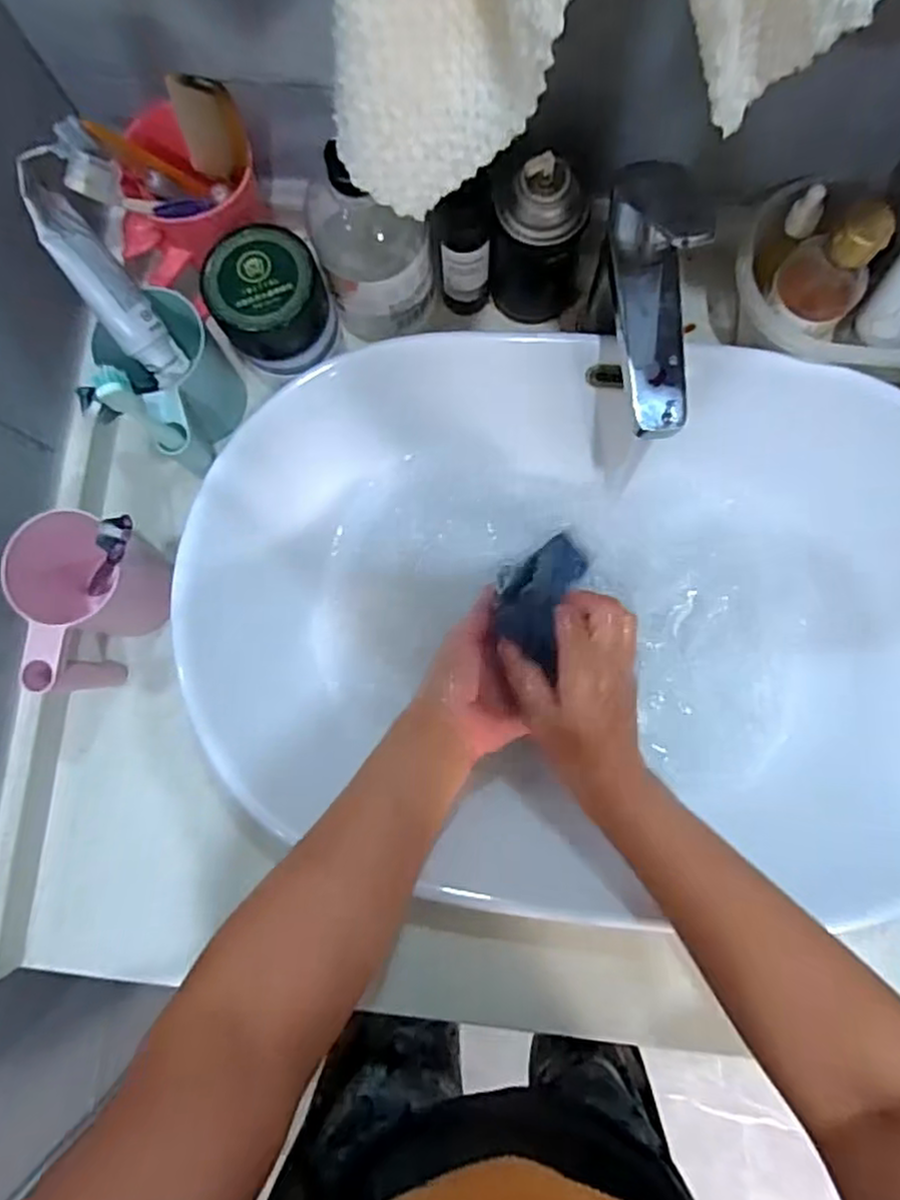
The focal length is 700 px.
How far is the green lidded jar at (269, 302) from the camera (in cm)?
48.6
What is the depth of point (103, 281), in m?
0.43
